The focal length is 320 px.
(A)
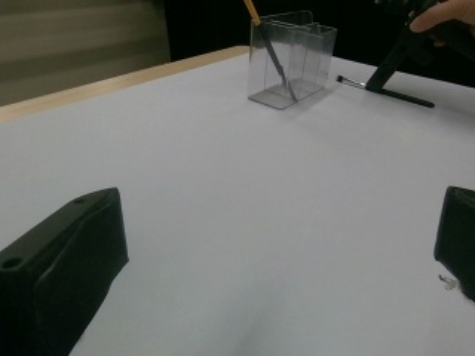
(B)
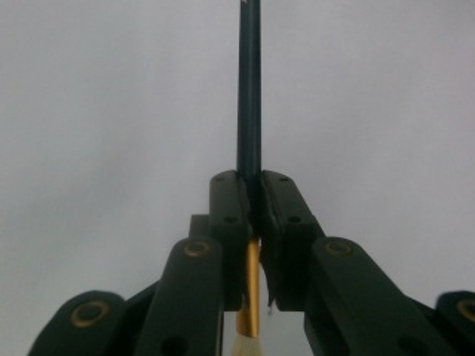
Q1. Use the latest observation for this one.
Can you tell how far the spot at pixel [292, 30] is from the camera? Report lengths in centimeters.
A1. 18.4 centimetres or so.

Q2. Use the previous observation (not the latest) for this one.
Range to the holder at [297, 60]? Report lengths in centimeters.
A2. 39.2 centimetres or so.

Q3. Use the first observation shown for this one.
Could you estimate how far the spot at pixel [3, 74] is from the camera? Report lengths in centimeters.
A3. The spot at pixel [3, 74] sits about 130.7 centimetres away.

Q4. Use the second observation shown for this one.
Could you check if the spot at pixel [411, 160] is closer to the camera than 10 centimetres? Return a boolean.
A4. False

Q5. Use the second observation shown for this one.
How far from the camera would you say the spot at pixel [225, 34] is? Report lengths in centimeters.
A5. Maybe 17.4 centimetres.

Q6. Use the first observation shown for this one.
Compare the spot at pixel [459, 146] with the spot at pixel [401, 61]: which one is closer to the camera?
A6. the spot at pixel [459, 146]

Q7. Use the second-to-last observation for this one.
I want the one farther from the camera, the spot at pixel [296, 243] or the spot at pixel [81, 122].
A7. The spot at pixel [81, 122] is further away.

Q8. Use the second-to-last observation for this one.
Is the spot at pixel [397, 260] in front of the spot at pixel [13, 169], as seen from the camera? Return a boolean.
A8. True

